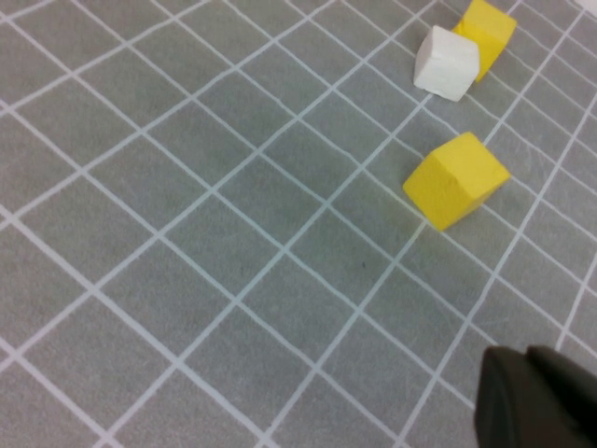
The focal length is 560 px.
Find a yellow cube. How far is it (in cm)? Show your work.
Pixel: (461, 173)
Edge pixels: (421, 210), (487, 149)
Span in the image = sqrt((487 - 421)^2 + (210 - 149)^2) = 90 px
Physical span ≈ 4.9 cm
Distance from the camera = focal length * physical span / span in the image = 560 * 4.9 / 90 = 30.5 cm
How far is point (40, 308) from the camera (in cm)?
23.7
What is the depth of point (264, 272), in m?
0.278
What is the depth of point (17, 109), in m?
0.280
